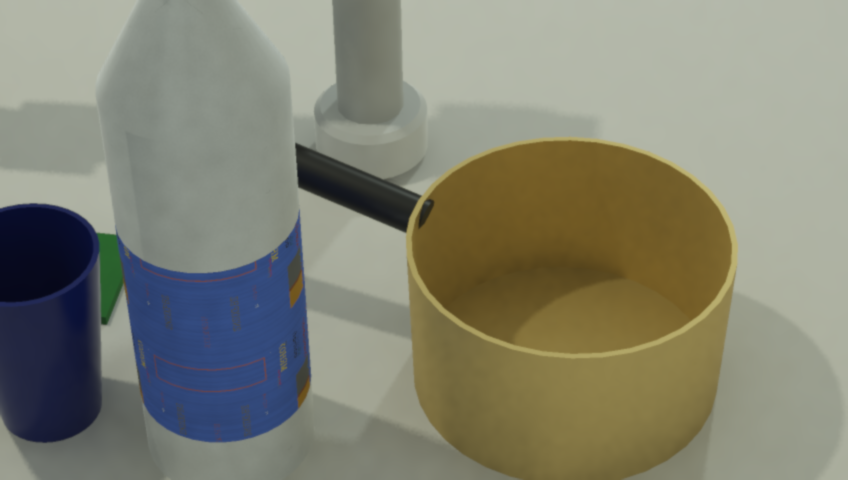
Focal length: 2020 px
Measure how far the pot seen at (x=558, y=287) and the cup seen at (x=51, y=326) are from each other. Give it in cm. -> 29.7 centimetres
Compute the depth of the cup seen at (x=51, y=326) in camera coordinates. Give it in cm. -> 100.0 centimetres
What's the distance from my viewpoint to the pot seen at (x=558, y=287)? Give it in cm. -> 114.3 centimetres
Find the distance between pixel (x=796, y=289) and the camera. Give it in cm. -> 114.6 centimetres
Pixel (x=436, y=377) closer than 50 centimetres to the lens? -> no
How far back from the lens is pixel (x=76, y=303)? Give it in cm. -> 100.2 centimetres
